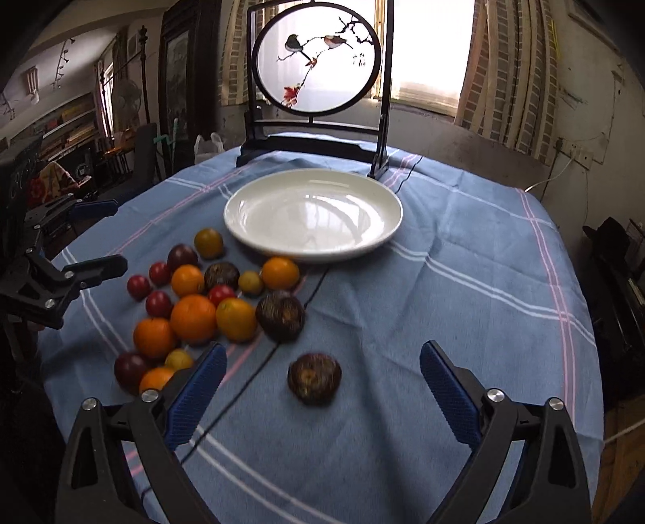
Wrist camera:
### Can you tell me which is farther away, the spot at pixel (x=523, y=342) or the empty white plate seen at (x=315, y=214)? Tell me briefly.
The empty white plate seen at (x=315, y=214) is further.

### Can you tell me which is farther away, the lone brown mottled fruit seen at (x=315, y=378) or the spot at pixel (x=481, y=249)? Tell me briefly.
The spot at pixel (x=481, y=249) is further.

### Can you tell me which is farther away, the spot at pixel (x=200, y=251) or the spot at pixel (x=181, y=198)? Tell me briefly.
The spot at pixel (x=181, y=198) is further.

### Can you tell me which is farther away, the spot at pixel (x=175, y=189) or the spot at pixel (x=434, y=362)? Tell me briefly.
The spot at pixel (x=175, y=189) is further.

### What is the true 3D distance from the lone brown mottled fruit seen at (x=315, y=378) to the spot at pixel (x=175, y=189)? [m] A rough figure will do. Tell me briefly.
That's roughly 0.51 metres.

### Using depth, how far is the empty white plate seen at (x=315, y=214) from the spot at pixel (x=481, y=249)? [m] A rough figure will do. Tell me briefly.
They're about 0.26 metres apart.

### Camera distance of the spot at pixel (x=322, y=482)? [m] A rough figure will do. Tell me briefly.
0.13 metres or so.

